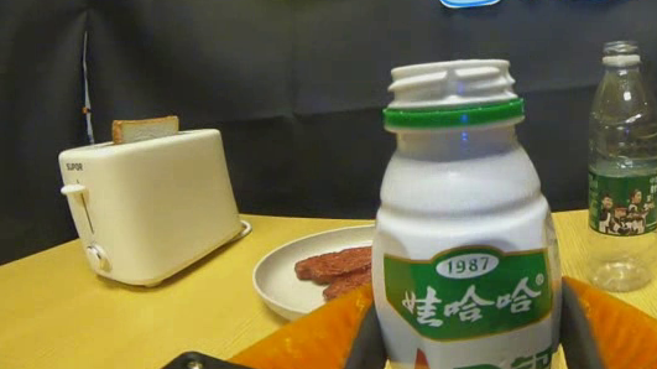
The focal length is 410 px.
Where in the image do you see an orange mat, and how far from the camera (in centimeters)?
[309,346], 10.9 centimeters

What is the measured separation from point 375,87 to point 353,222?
24.2 centimetres

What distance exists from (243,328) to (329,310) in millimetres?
191

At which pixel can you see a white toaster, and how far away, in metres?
(149, 203), 0.389 metres

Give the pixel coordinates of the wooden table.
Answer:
(87, 333)

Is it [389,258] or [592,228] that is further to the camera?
[592,228]

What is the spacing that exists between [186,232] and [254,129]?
0.31 meters

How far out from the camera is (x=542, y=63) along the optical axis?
0.53 metres

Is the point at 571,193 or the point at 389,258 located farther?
the point at 571,193

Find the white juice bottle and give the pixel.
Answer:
(468, 247)

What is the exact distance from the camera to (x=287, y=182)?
69.3 cm

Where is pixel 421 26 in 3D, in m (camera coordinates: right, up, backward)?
(0.133, 0.281, -0.577)

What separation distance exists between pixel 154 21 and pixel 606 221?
2.811 feet

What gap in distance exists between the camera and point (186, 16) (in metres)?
0.71

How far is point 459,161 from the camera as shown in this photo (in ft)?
0.32

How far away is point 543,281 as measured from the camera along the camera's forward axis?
0.10m

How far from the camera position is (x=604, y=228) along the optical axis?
225 mm

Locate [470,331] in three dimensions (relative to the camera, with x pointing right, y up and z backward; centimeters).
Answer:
(3.4, -4.6, -9.7)

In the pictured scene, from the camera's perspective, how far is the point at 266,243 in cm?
50.3

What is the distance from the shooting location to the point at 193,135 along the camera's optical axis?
1.510ft

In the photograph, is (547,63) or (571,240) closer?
(571,240)

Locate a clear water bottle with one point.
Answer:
(625,172)
